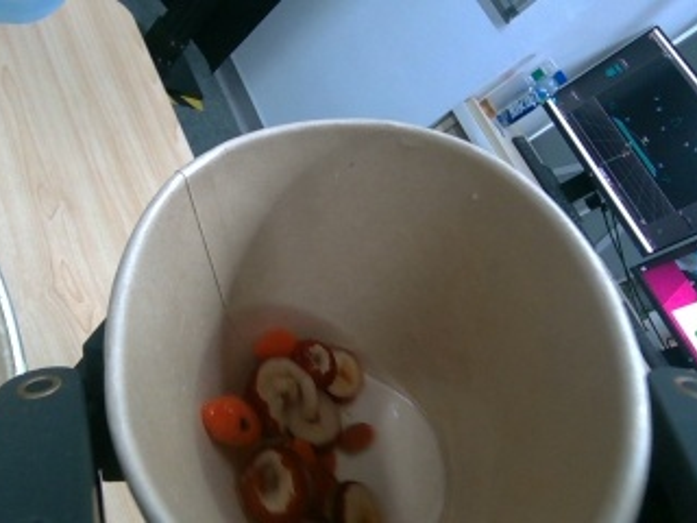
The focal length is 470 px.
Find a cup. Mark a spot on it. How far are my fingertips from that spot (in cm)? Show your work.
Where the fingertips would meet: at (332, 288), depth: about 11.2 cm
Cup: at (380, 317), depth: about 13.2 cm
Ahead = object depth - fingertip depth = 13.2 - 11.2 = 2.0 cm
Right of the fingertips: about 1.5 cm
Down from the fingertips: about 0.9 cm
Total distance = sqrt(ahead^2 + right^2 + down^2) = sqrt(2.0^2 + 1.5^2 + 0.9^2) = 2.7 cm
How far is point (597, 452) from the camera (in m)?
0.06
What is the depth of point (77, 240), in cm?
38.2
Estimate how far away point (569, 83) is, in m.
1.53
